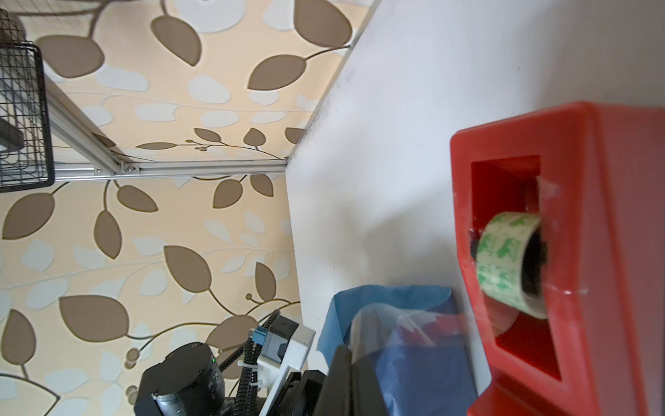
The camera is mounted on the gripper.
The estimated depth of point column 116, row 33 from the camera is 13 in.
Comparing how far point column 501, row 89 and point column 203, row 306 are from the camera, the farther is point column 203, row 306.
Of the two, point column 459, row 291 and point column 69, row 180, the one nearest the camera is point column 459, row 291.
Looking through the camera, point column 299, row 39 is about 15 in away.
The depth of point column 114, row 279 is 28 in.
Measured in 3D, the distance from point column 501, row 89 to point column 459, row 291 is 6 in.
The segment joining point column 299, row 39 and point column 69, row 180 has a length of 28 in.
